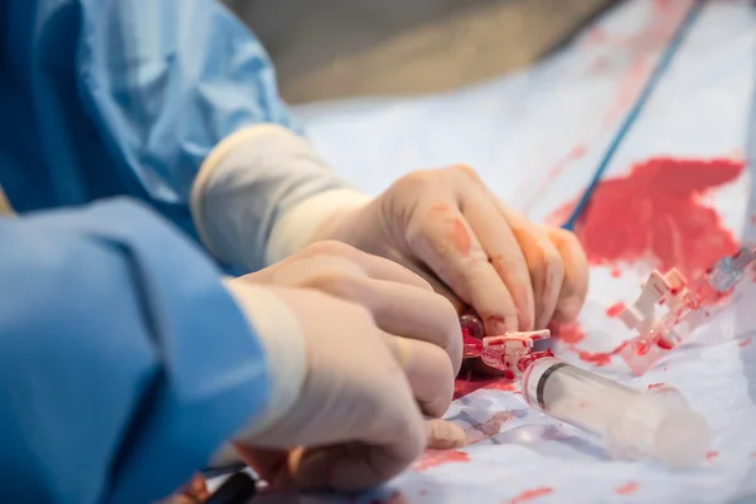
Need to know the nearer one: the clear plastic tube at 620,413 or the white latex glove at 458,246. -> the clear plastic tube
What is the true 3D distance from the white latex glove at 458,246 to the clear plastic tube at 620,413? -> 13.9cm
